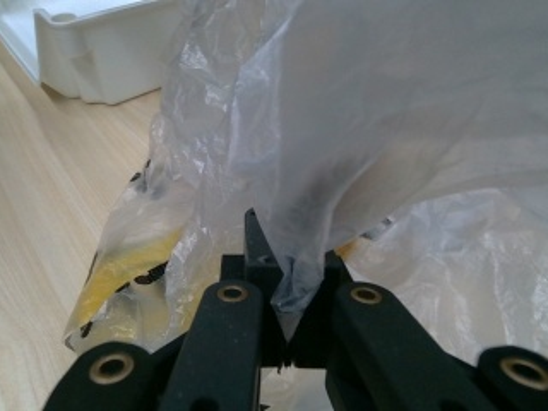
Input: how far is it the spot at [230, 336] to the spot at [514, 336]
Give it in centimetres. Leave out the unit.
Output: 18.4
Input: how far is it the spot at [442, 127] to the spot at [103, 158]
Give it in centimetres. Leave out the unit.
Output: 24.7
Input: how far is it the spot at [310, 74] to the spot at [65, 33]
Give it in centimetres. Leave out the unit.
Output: 24.3
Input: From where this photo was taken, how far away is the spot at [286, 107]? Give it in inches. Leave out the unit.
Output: 3.5
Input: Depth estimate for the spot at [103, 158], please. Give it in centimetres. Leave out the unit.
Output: 26.7
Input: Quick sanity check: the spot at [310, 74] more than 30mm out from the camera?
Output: yep
